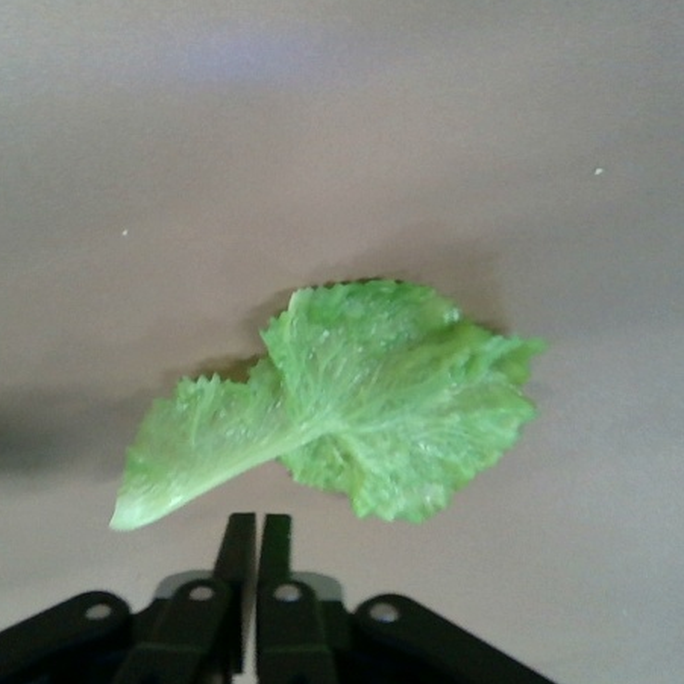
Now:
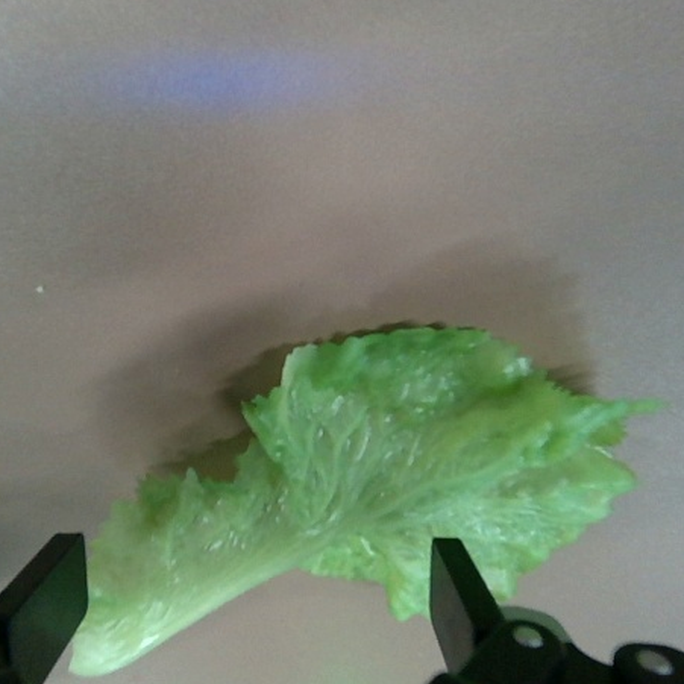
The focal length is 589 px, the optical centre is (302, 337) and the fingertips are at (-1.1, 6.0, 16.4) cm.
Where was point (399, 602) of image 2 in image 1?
[359, 499]
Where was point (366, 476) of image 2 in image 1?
[341, 390]
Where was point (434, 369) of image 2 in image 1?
[395, 314]
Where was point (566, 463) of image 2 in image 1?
[485, 393]
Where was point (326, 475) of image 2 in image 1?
[313, 384]
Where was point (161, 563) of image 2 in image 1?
[188, 444]
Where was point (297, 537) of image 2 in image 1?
[289, 430]
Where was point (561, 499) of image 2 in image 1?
[482, 420]
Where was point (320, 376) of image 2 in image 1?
[314, 313]
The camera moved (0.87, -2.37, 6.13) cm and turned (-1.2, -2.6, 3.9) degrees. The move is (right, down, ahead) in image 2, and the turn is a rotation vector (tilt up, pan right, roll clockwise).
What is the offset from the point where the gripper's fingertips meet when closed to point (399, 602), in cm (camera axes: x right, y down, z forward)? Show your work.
In image 1: (359, 499)
Lens distortion: small
Without the rotation = (359, 499) rotated by (1.2, 2.6, -3.9) degrees = (396, 482)
Shift in y = 482 - 602 = -120 px
Pixels from centre = 482 - 337 = 145 px
Depth = (focal length * move down - pixels from centre * move ahead) / shift = (589 * (-2.37) - 145 * 6.13) / (-120) = (-1395.93 - 888.85) / (-120) = -2284.78 / (-120) = 19.0 cm
Right of the camera = (x - centre x) * depth / focal length = (399 - 302) * 19.0 / 589 = 3.1 cm
Down from the camera = (y - centre y) * depth / focal length = (602 - 337) * 19.0 / 589 = 8.5 cm
Offset = (right, down, depth) - fingertips = (3.1, 8.5, 19.0) - (-1.1, 6.0, 16.4) = (4.2, 2.5, 2.6) cm
If I closed now, would that point be between the fingertips? no
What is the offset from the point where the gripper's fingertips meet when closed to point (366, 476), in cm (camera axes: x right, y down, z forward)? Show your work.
In image 1: (341, 390)
Lens distortion: small
Without the rotation = (341, 390) rotated by (1.2, 2.6, -3.9) degrees = (371, 374)
Shift in y = 374 - 476 = -102 px
Pixels from centre = 374 - 337 = 37 px
Depth = (focal length * move down - pixels from centre * move ahead) / shift = (589 * (-2.37) - 37 * 6.13) / (-102) = (-1395.93 - 226.81) / (-102) = -1622.74 / (-102) = 15.9 cm
Right of the camera = (x - centre x) * depth / focal length = (366 - 302) * 15.9 / 589 = 1.7 cm
Down from the camera = (y - centre y) * depth / focal length = (476 - 337) * 15.9 / 589 = 3.8 cm
Offset = (right, down, depth) - fingertips = (1.7, 3.8, 15.9) - (-1.1, 6.0, 16.4) = (2.8, -2.2, -0.5) cm
If I closed now, would that point be between the fingertips? no
